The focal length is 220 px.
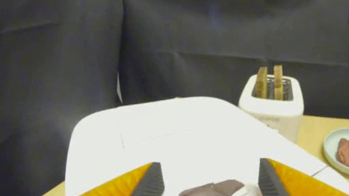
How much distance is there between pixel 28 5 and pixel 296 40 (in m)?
0.956

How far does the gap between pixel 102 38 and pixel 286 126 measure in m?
0.831

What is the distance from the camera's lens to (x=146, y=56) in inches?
36.87

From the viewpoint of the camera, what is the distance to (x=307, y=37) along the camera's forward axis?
58.9 centimetres

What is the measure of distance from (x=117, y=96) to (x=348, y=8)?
1079 mm

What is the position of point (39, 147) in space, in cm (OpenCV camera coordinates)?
(-56.4, 25.2, 75.3)

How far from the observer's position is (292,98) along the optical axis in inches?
15.71

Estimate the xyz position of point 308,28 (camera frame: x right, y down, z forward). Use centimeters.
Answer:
(43.6, -25.3, 57.5)

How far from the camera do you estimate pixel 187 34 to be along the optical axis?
2.634 ft

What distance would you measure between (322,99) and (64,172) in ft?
3.711

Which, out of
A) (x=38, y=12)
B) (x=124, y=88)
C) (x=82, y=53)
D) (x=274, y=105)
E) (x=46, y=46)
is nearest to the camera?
(x=274, y=105)

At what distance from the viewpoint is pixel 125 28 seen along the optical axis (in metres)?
0.936

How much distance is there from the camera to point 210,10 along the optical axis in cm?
72.2

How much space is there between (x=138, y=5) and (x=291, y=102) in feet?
2.574

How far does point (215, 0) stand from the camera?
698mm

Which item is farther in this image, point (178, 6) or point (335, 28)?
point (178, 6)

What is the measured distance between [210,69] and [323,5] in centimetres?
50.0

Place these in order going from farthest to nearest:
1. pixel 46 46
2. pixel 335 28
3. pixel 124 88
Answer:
pixel 124 88 → pixel 46 46 → pixel 335 28

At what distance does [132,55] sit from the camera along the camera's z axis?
3.193 ft

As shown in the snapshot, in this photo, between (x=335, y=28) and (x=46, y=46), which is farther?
(x=46, y=46)

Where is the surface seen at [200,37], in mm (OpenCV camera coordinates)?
(96, -259, 782)

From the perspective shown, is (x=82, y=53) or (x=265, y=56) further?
(x=82, y=53)

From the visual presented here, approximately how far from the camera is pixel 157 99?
3.312 feet
